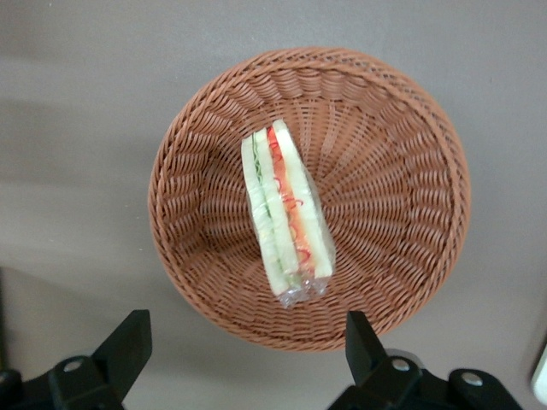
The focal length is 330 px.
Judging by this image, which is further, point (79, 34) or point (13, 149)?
point (13, 149)

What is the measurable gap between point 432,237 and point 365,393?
26.9 centimetres

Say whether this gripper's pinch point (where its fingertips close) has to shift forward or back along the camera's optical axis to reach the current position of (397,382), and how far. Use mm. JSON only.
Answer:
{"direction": "back", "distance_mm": 68}

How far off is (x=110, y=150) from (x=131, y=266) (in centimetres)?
13.4

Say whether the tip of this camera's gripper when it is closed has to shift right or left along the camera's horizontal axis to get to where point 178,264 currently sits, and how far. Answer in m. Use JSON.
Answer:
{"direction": "left", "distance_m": 0.085}

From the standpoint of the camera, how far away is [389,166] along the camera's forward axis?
1.074ft

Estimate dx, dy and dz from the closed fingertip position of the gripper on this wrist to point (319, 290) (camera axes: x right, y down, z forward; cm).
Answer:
(4.4, 0.6, 7.6)

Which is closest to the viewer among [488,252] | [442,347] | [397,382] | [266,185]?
[397,382]

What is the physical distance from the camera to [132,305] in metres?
0.404

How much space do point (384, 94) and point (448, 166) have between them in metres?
0.083

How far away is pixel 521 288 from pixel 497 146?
172 mm

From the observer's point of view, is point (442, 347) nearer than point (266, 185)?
No

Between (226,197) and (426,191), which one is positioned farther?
(226,197)

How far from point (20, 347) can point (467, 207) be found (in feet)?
1.802

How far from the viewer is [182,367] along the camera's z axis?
0.429 m

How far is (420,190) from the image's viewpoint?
324 mm

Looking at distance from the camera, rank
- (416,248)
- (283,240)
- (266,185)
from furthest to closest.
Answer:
(416,248) > (266,185) > (283,240)

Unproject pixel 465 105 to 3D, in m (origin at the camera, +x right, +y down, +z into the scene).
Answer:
(0.185, -0.102, 0.322)

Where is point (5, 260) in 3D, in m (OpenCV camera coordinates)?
(-0.320, 0.060, 0.391)

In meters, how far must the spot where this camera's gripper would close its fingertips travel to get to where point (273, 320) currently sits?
0.209

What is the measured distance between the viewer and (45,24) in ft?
1.028

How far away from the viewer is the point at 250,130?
32.1 centimetres

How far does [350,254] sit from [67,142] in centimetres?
32.2

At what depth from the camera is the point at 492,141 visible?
331 mm

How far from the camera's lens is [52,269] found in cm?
39.3

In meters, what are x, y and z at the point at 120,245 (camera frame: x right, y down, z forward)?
(-0.178, 0.041, 0.380)

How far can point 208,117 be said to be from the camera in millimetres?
292
